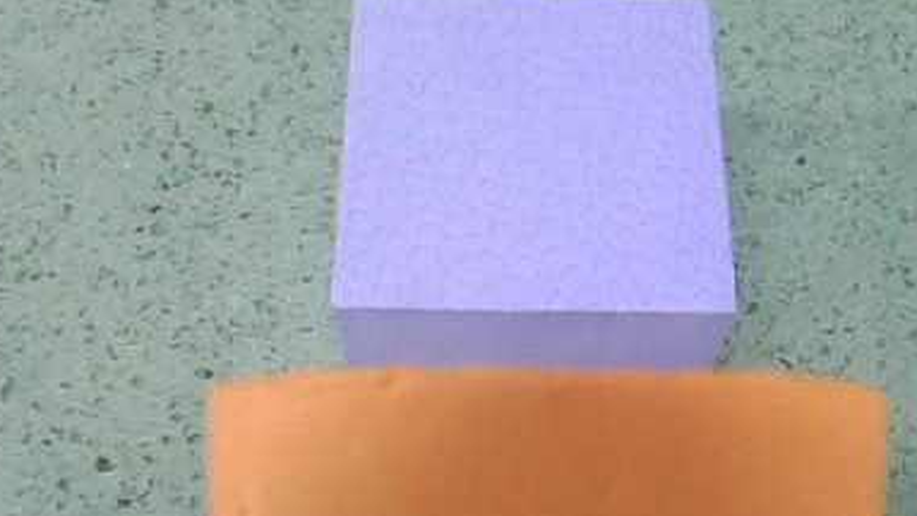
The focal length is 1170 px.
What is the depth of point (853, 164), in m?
0.260
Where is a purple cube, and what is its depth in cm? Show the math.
Pixel: (531, 205)
Edge pixels: (344, 177), (723, 185)
Apparent size = √((723 - 344)² + (185 - 177)²) = 379 px
Physical size ≈ 5.9 cm
Depth = focal length × physical size / apparent size = 1170 × 5.9 / 379 = 18.2 cm
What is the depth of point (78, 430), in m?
0.225
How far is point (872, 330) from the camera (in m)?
0.241
